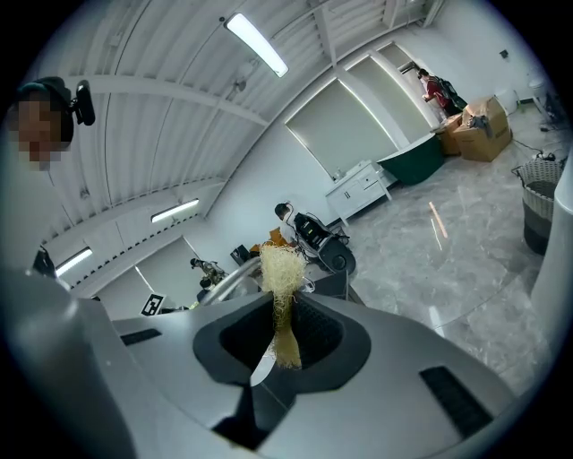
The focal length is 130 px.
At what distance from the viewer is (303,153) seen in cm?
276.0

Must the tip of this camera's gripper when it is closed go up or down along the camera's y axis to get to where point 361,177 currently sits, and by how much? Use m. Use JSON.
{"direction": "up", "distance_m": 0.900}

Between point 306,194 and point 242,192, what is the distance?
5.941 ft

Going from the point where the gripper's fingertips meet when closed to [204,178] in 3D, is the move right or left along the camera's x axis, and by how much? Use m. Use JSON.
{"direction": "left", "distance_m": 2.021}

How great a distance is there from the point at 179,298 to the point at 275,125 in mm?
5232

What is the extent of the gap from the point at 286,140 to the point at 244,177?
57.66 inches

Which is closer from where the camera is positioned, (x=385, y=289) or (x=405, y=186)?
(x=385, y=289)

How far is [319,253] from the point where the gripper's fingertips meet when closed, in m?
1.307

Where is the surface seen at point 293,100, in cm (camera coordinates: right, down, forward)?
(15.0, -275.6, 232.9)

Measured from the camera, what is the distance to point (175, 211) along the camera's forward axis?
2383 mm

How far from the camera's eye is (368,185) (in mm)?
2064

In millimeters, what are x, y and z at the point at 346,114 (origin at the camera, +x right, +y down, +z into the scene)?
(1216, -2293, 2158)

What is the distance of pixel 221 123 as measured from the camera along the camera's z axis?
187.6cm

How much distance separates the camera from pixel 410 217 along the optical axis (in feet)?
4.347

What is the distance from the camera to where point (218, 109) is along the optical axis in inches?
56.94

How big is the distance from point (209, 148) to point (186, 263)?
11.271 feet

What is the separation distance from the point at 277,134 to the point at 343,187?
1929mm

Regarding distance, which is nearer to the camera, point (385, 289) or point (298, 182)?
point (385, 289)

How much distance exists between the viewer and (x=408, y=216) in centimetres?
136.4

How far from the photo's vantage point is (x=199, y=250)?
3.992 metres

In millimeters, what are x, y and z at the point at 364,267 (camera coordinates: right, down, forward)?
(856, 444, 1326)

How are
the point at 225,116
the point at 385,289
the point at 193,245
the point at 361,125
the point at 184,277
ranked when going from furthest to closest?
the point at 193,245, the point at 184,277, the point at 361,125, the point at 225,116, the point at 385,289

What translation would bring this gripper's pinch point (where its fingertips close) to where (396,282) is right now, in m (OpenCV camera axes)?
(0.917, 0.411, 0.788)

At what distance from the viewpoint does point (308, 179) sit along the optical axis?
2939 mm

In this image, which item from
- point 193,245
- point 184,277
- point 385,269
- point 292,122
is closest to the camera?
point 385,269

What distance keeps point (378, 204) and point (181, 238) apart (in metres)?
5.426

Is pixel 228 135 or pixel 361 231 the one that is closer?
pixel 361 231
